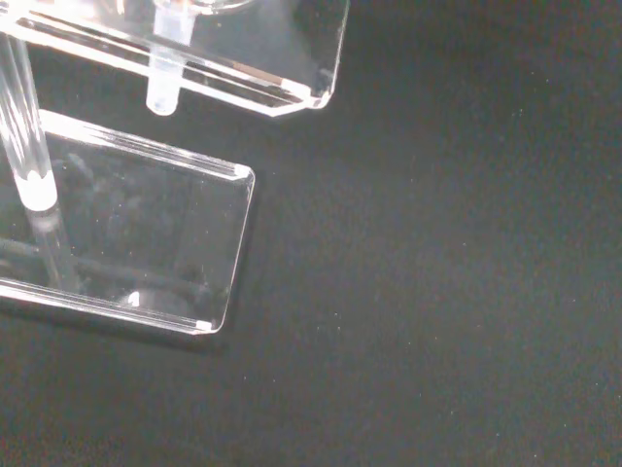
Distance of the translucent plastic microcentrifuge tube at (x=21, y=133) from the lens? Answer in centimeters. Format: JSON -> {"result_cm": 23.8}
